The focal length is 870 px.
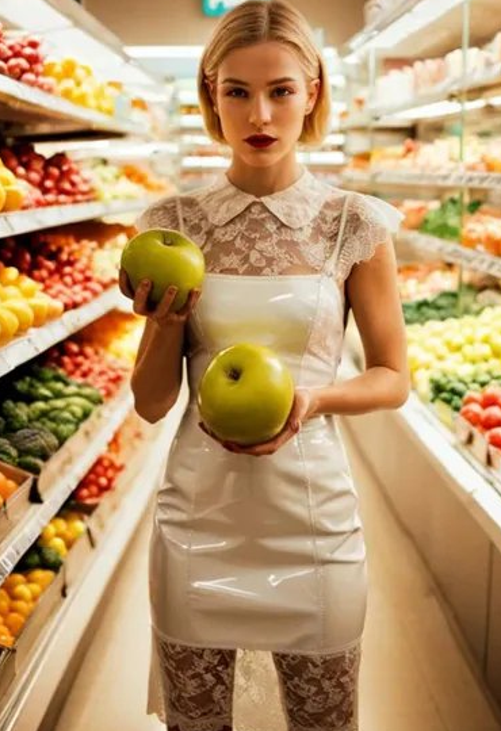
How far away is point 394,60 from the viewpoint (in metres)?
6.42

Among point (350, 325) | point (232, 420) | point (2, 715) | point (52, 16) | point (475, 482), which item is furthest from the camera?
point (350, 325)

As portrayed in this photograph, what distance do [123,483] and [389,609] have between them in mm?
1374

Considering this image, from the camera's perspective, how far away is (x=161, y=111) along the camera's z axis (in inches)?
320

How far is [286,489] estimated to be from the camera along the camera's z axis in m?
1.69

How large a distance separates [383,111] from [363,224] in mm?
4776

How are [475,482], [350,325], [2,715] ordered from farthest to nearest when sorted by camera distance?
[350,325] → [475,482] → [2,715]

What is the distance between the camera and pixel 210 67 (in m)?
1.73

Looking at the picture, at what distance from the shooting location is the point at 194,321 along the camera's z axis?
1.73 meters

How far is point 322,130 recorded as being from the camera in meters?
1.89

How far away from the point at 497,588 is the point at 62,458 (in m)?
1.55

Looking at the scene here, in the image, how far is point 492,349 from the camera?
13.5 ft

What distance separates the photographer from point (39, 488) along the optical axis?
2.83m

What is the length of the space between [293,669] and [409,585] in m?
2.19

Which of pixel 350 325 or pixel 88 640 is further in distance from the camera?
pixel 350 325

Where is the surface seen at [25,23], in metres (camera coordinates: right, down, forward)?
(-1.03, -1.56, 3.98)

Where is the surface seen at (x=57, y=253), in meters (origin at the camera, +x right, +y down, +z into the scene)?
(-0.91, -0.53, 4.13)

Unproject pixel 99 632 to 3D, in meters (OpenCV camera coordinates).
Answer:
(-0.58, 1.03, 3.43)

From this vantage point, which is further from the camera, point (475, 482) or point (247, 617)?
point (475, 482)

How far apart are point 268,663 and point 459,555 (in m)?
1.72

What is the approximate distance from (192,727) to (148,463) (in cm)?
303

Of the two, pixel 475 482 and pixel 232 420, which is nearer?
pixel 232 420

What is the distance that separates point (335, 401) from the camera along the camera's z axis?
1634 millimetres
